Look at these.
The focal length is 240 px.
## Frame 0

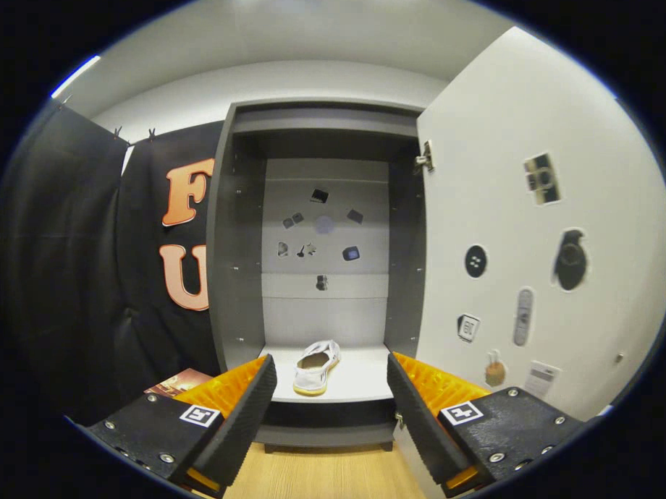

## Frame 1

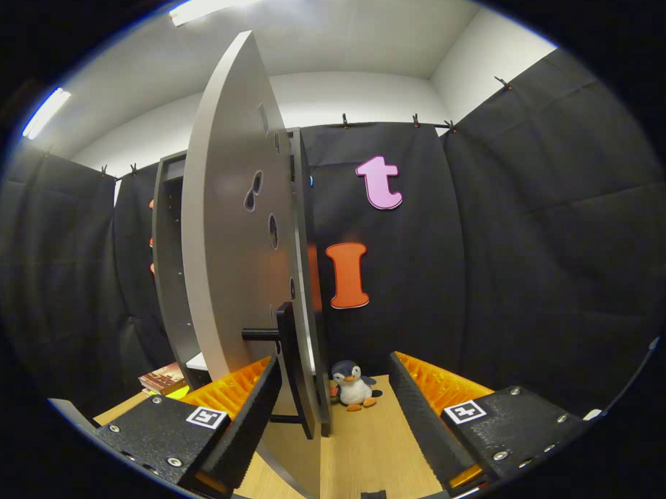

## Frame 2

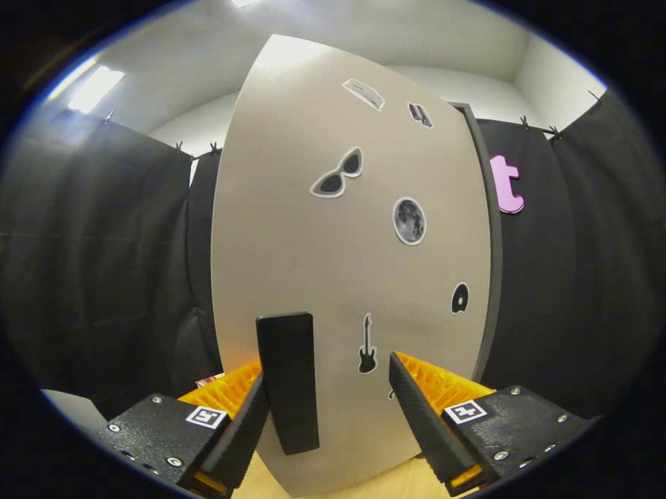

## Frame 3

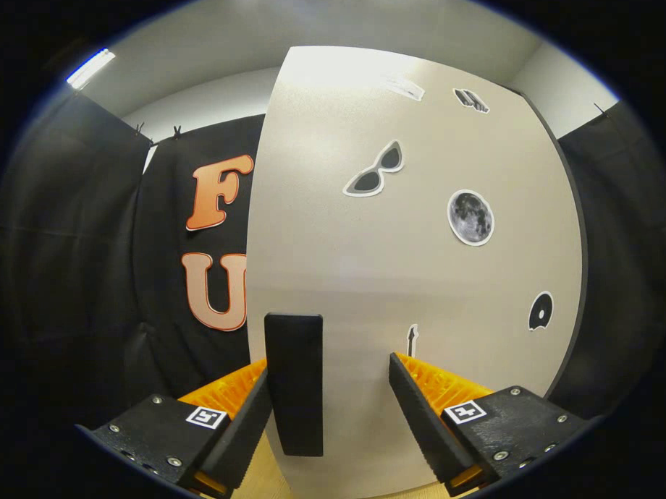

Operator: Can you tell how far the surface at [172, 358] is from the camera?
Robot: Roughly 69.2cm from the viewpoint.
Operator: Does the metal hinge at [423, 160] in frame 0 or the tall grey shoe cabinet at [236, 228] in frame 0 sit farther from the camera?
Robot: The tall grey shoe cabinet is further away.
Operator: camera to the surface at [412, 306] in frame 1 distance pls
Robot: That's 94.4cm.
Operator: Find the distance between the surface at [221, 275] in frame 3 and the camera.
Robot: 72.2cm from the camera.
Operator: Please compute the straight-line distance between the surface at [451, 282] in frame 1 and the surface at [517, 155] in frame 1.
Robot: ~67.9cm
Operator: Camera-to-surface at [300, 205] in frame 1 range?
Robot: It's 46.2cm away.
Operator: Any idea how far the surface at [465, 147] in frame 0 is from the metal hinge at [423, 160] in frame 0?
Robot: Roughly 11.9cm in a straight line.
